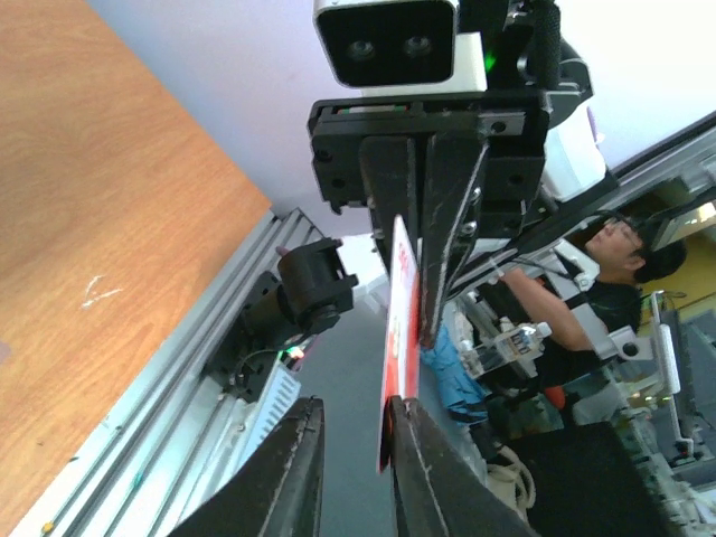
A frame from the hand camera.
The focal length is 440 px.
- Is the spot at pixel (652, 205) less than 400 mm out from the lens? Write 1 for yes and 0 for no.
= 0
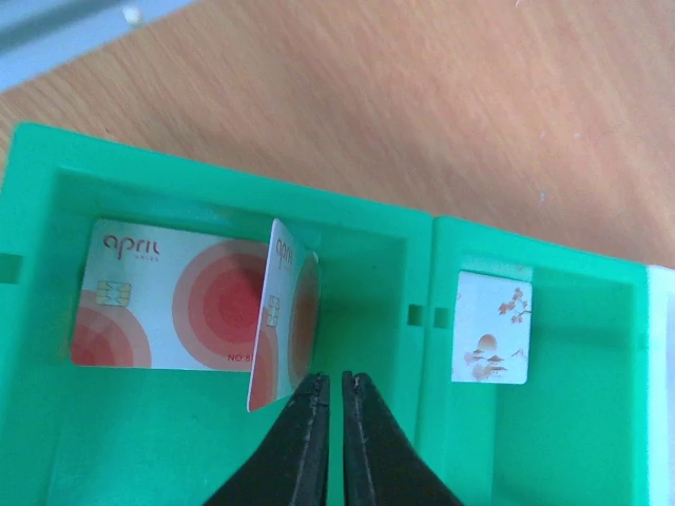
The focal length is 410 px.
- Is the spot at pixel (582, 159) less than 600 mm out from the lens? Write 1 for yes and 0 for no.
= 1
